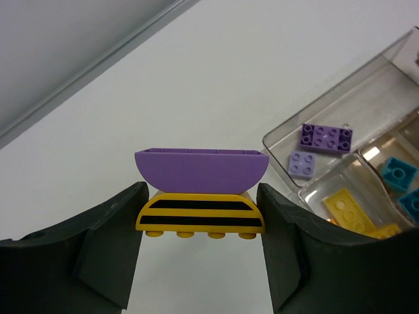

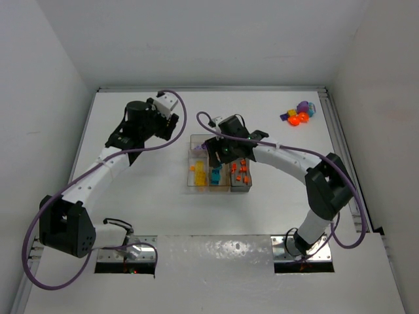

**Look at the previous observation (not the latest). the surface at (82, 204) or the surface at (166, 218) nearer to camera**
surface at (166, 218)

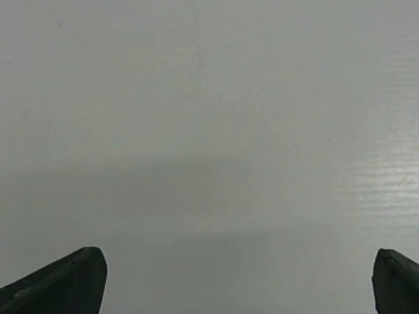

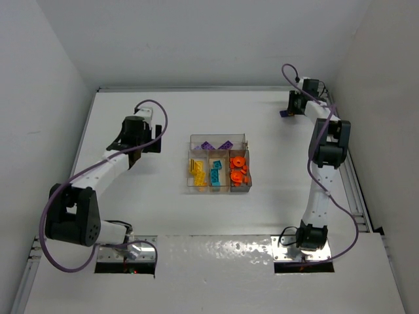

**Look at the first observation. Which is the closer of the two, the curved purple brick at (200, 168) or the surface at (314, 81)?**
curved purple brick at (200, 168)

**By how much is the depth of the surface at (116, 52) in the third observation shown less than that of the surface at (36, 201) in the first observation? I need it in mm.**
156

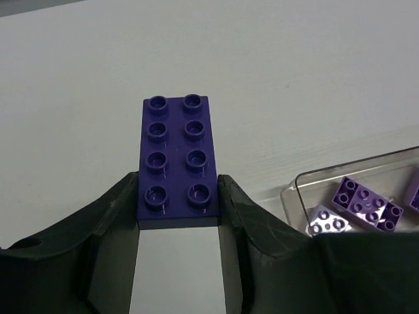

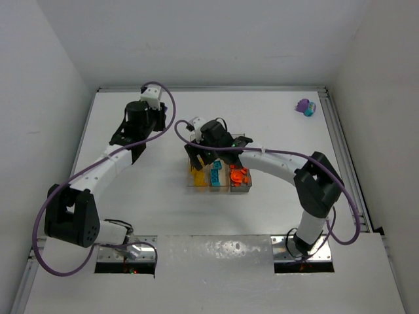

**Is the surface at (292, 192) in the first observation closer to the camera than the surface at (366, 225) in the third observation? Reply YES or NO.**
NO

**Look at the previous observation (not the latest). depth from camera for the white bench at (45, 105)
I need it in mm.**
381

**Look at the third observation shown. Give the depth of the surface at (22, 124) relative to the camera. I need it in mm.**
287

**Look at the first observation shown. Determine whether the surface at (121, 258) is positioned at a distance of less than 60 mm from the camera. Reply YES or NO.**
NO

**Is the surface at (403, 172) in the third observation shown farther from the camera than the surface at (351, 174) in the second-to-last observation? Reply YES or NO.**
NO

